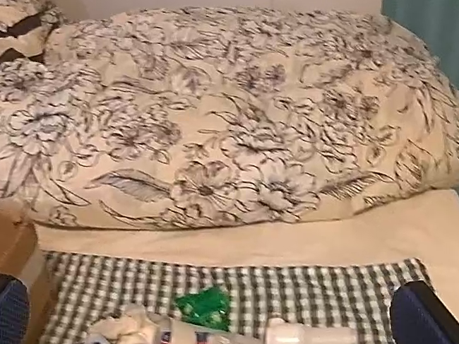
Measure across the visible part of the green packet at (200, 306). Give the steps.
Actual size ≈ 6.9 cm
Edge pixels: (175, 305), (230, 309)
Size in pixels = √((230 − 175)² + (309 − 305)²) = 55 px
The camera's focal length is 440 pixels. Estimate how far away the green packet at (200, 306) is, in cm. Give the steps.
Distance = focal length × actual size ÷ size in pixels = 440 × 6.9 ÷ 55 = 55.2 cm
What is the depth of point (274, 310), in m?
0.53
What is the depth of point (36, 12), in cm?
101.5
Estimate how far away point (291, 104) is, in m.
0.75
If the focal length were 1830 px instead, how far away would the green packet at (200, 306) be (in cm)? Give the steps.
Distance = focal length × actual size ÷ size in pixels = 1830 × 6.9 ÷ 55 = 229.6 cm
